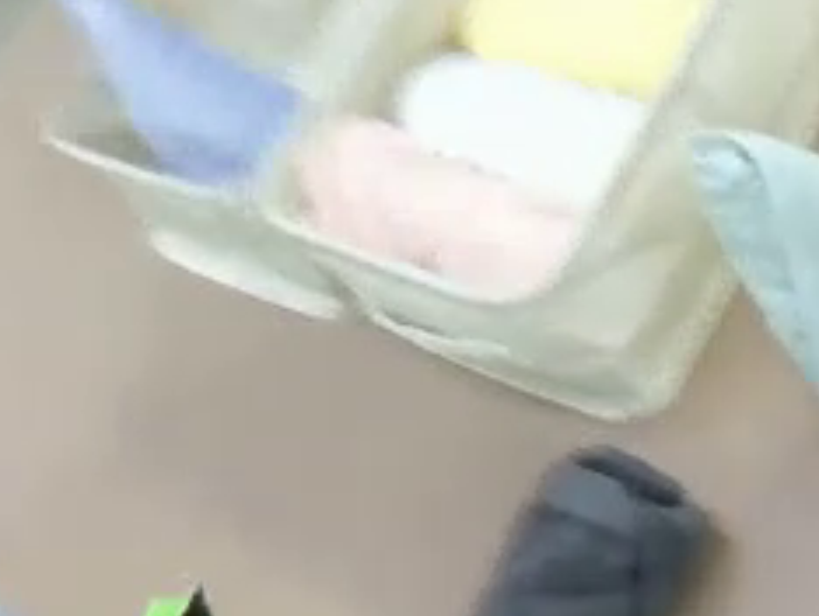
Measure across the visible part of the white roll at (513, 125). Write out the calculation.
Actual span ≈ 6.4 cm
Opposite edges: (492, 172), (539, 71)
Span in pixels = √((539 - 492)² + (172 - 71)²) = 111 px
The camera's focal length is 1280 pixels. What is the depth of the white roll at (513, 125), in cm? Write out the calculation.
Depth = focal length × actual span / span in pixels = 1280 × 6.4 / 111 = 73.8 cm
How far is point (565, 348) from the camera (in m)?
0.612
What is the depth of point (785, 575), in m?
0.591
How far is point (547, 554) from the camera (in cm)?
56.0
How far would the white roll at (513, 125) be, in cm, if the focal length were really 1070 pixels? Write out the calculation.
Depth = focal length × actual span / span in pixels = 1070 × 6.4 / 111 = 61.7 cm
